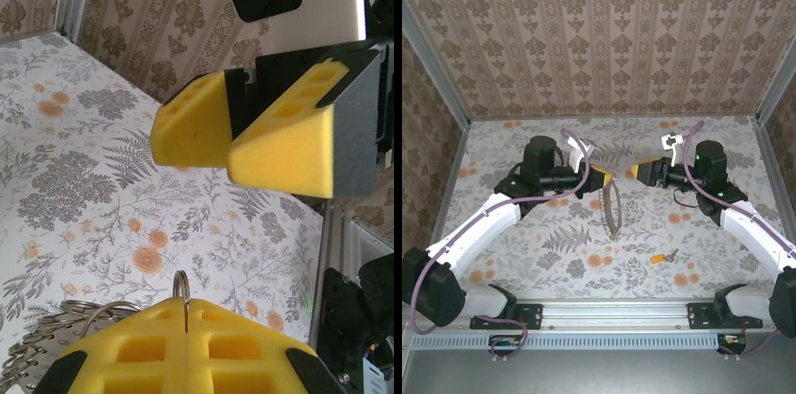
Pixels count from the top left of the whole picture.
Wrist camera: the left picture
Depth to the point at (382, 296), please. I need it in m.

0.417

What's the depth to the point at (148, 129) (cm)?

60.6

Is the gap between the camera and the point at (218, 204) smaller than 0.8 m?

yes

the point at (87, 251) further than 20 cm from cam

yes

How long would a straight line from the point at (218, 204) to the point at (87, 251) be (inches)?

9.8

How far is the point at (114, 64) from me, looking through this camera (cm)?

76.1

